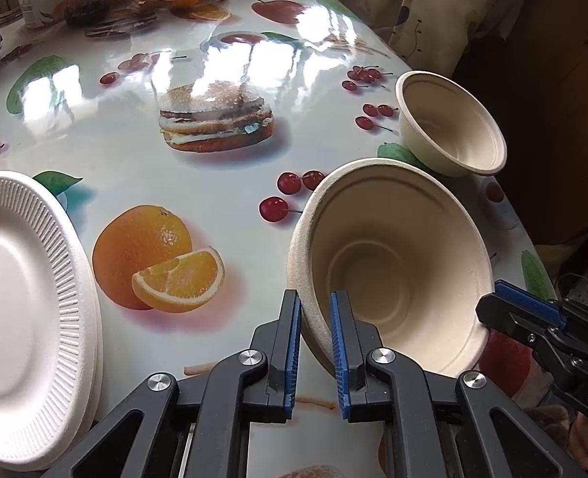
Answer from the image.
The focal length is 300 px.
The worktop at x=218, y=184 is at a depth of 19.5 centimeters.
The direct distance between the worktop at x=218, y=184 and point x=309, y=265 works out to 10.3 centimeters.
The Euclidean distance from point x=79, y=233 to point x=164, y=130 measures 9.8 centimeters.
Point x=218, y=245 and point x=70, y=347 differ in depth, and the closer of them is point x=70, y=347.
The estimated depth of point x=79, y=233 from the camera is 15.2 centimeters.
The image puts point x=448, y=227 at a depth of 17.6 centimeters.
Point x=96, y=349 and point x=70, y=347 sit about 1.4 centimeters from each other.
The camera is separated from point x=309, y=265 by 12.5 centimeters.
